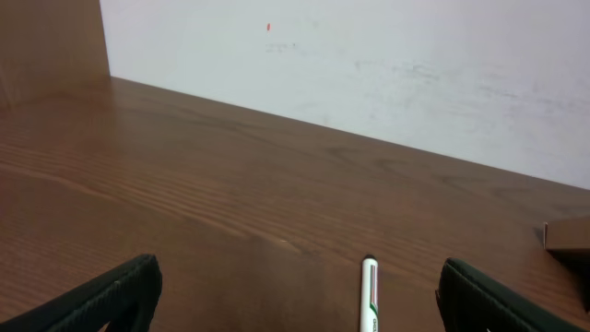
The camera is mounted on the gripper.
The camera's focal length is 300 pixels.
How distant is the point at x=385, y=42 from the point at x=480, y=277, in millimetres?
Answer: My estimate is 523 mm.
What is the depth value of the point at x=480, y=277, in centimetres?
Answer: Maybe 7.9 cm.
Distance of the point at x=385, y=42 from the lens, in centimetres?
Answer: 52.6 cm from the camera.
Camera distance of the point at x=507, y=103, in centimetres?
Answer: Roughly 53.0 cm.
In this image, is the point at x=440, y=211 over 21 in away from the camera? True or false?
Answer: False
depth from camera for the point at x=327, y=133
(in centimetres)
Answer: Depth: 59.8 cm.
